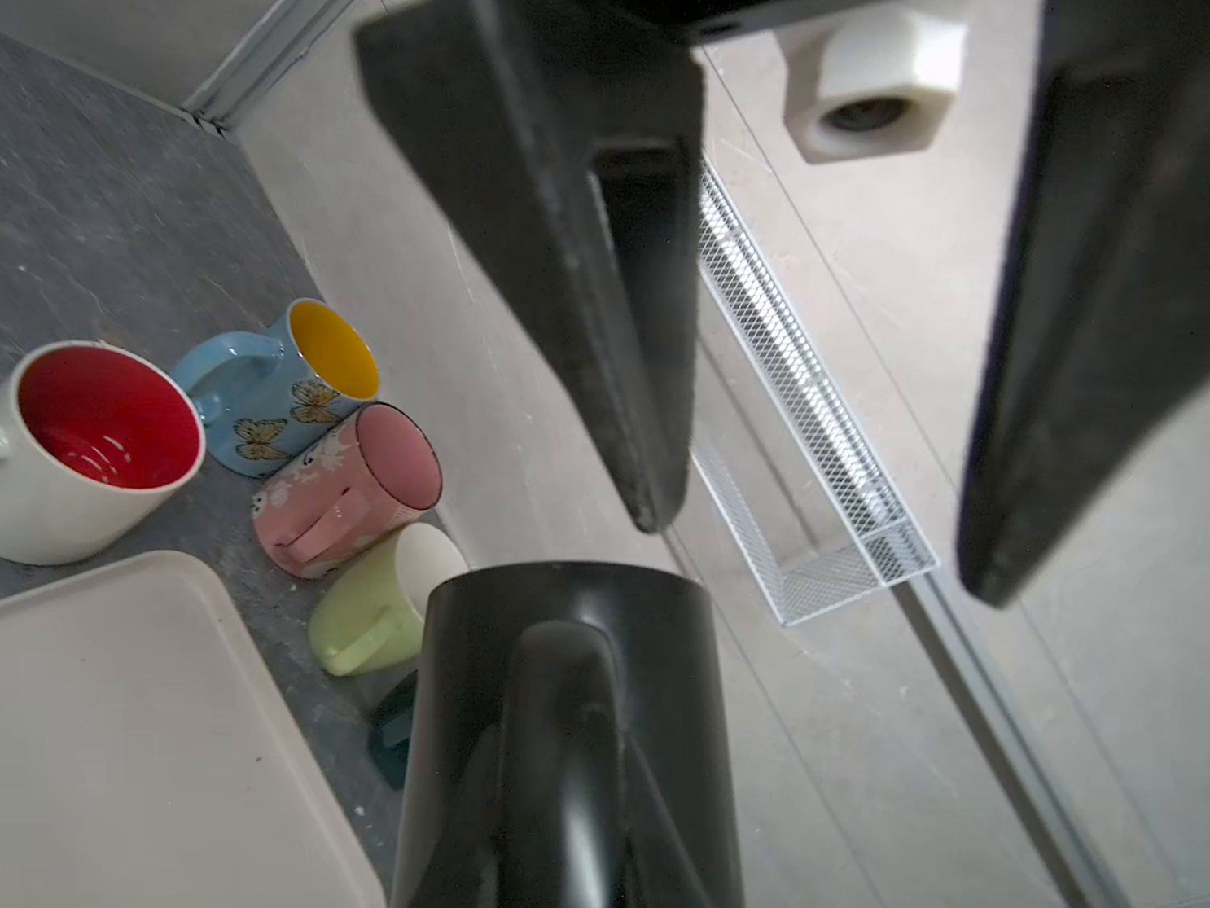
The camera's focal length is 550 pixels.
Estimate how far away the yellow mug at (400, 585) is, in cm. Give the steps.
Real span ~ 12.0 cm
Edge pixels: (331, 673), (443, 533)
Span in pixels = sqrt((443 - 331)**2 + (673 - 533)**2) = 179 px
Distance = focal length * real span / span in pixels = 550 * 12.0 / 179 = 36.9 cm
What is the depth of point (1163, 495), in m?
0.49
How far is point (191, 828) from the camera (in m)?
0.29
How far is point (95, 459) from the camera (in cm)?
30.9
